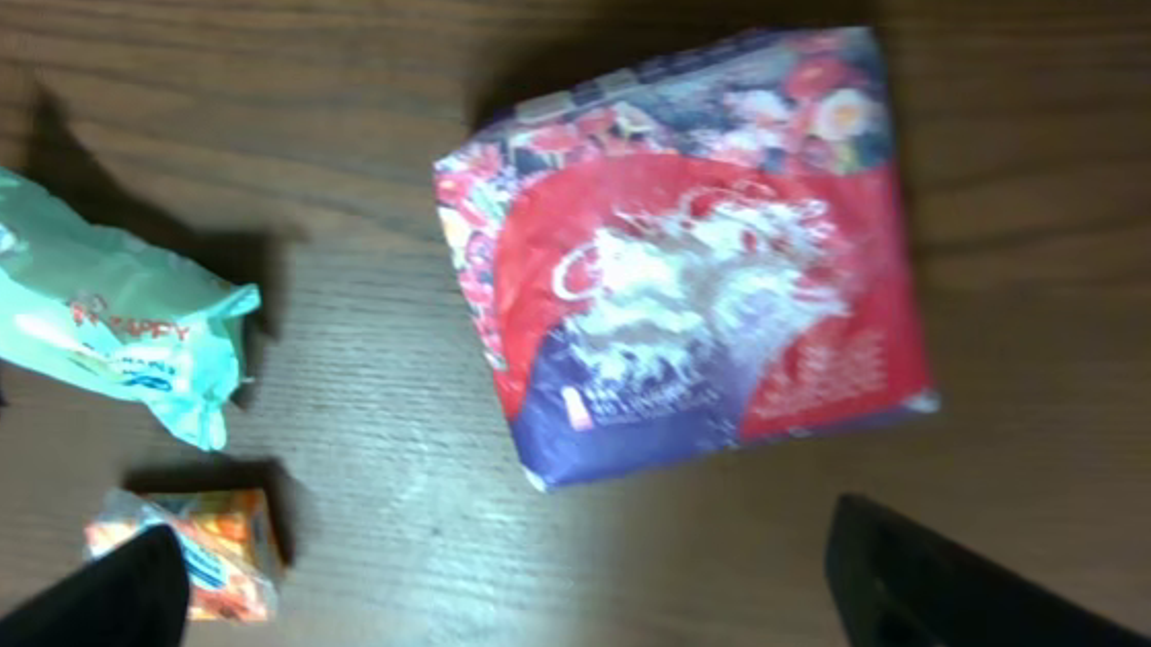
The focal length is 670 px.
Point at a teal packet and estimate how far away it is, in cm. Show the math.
Location: (75, 300)
Edges: (52, 377), (123, 233)
Apparent span = √((123 − 52)² + (377 − 233)²) = 161 px
True span ≈ 5.9 cm
Depth = focal length × true span ÷ apparent span = 670 × 5.9 ÷ 161 = 24.6 cm
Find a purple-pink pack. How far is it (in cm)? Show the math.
Location: (669, 206)
Edges: (467, 299), (898, 211)
Apparent span = √((898 − 467)² + (299 − 211)²) = 440 px
True span ≈ 12.9 cm
Depth = focal length × true span ÷ apparent span = 670 × 12.9 ÷ 440 = 19.6 cm
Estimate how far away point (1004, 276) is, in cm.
24.8
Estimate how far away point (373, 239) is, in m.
0.259
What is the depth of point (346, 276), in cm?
26.5
